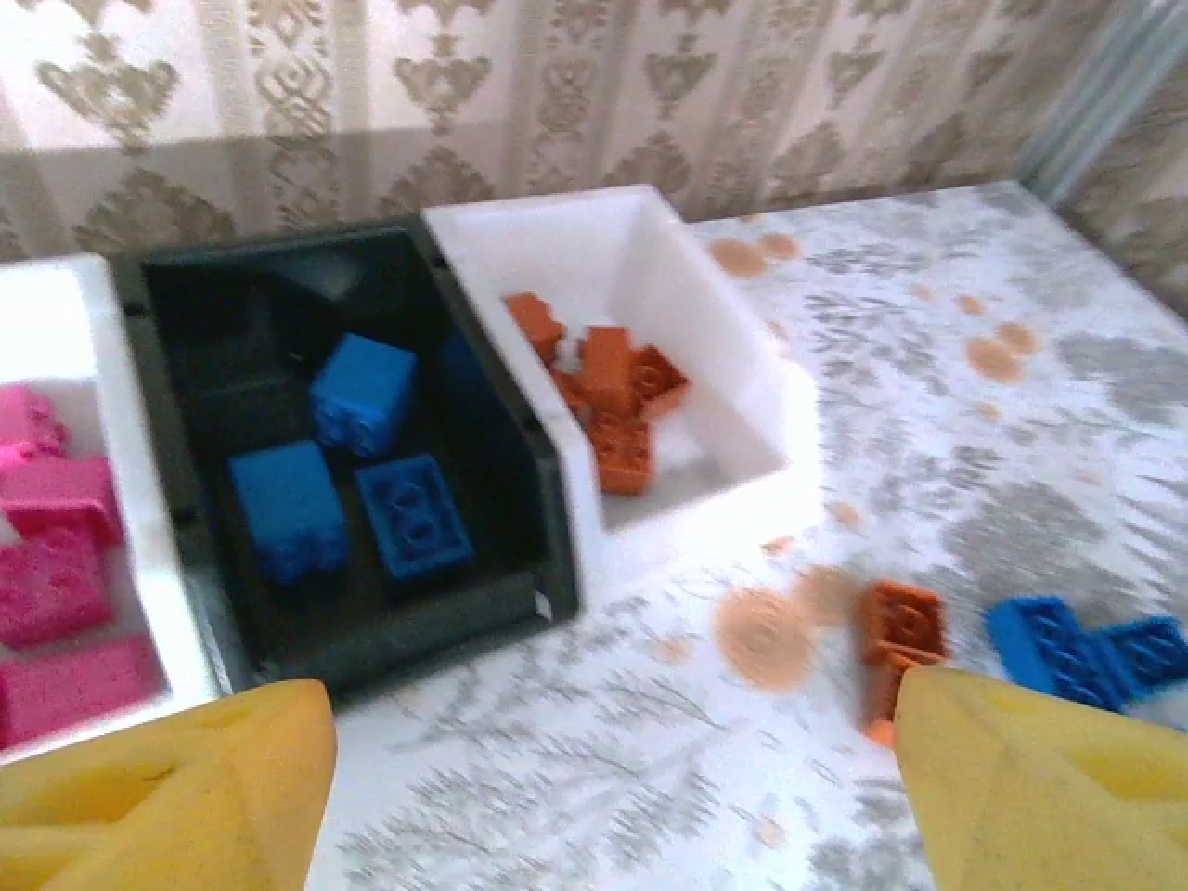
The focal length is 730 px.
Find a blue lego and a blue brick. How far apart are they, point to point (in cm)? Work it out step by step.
Blue lego: pixel (286, 492), depth ≈ 26.8 cm
Blue brick: pixel (414, 518), depth ≈ 28.4 cm
Gap in the image plane ≈ 4.5 cm
Depth gap = 28.4 - 26.8 = 1.6 cm
Straight-line distance = √(gap in the image plane² + depth gap²) = √(4.5² + 1.6²) = 4.8 cm
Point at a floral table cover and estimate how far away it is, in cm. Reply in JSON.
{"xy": [671, 741], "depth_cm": 27.9}
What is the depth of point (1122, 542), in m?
0.398
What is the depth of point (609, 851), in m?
0.251
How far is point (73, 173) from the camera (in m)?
0.313
